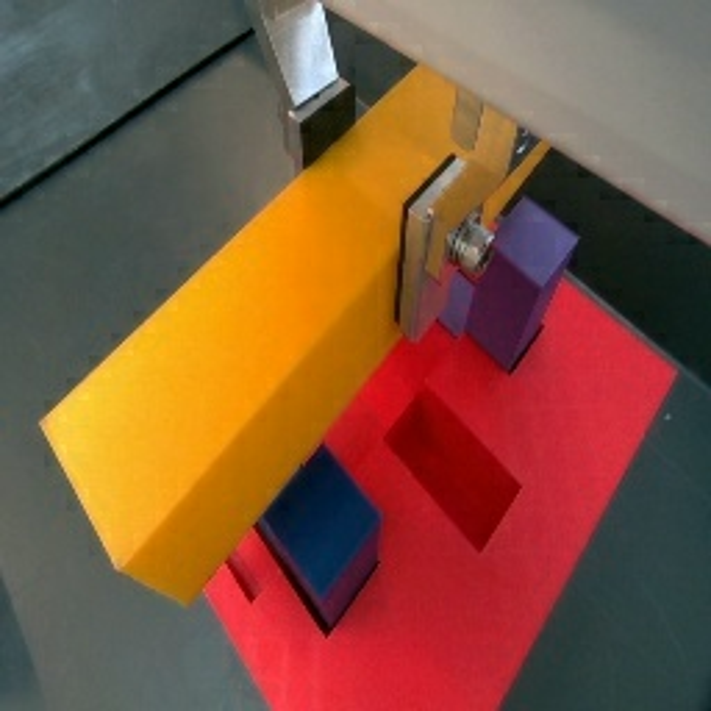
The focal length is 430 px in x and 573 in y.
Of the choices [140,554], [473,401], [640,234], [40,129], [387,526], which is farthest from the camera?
[40,129]

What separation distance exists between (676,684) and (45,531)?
0.358 m

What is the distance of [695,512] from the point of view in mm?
254

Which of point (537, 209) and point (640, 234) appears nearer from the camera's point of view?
point (537, 209)

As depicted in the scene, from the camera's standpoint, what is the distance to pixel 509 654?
0.591 ft

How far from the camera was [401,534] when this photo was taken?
7.93 inches

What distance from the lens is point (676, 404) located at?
0.920 ft

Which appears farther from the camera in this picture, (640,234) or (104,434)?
(640,234)

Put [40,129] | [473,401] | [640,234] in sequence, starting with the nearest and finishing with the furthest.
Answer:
[473,401], [640,234], [40,129]

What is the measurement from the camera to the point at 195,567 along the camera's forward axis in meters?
0.107

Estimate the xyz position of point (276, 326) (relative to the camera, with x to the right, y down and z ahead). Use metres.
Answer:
(-0.017, -0.005, 0.107)

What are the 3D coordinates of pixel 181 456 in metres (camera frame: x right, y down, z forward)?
(-0.036, 0.016, 0.093)

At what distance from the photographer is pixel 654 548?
24.7cm

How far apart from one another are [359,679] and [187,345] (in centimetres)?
13.4

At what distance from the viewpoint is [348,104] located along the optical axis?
13.2 cm

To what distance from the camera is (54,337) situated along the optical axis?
318 mm

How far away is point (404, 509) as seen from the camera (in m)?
0.206

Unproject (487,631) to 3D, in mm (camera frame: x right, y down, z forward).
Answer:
(60, 89, 184)

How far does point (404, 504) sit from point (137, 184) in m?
0.318

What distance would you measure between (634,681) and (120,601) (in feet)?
0.917

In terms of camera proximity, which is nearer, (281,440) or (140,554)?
(140,554)

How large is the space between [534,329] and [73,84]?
421 millimetres

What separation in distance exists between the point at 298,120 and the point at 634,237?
0.250 m
